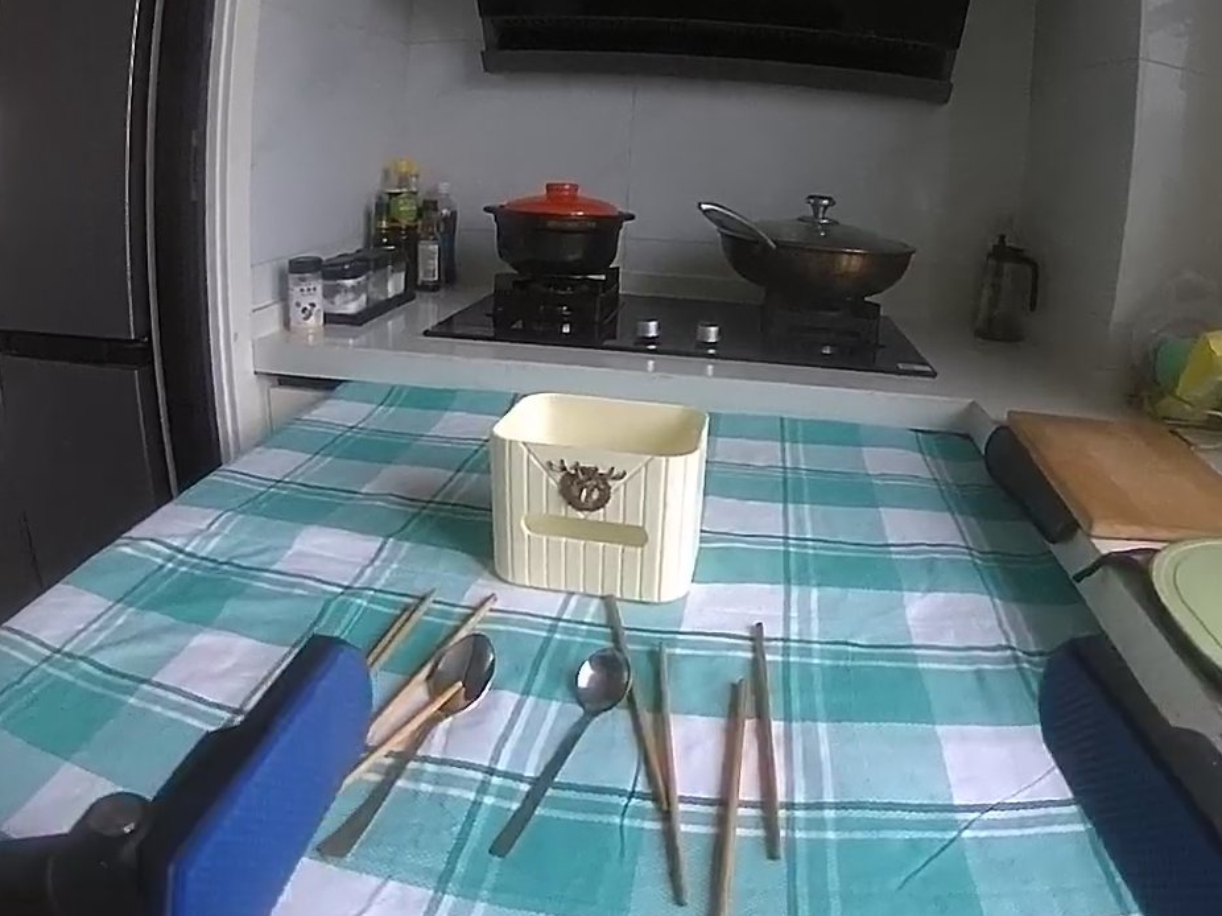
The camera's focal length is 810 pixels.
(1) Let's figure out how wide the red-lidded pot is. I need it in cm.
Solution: 20.6 centimetres.
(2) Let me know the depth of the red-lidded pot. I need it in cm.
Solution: 125.7 centimetres.
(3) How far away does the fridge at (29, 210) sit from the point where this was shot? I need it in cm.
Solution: 98.6 centimetres.
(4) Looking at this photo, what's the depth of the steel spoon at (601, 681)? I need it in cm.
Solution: 50.7 centimetres.
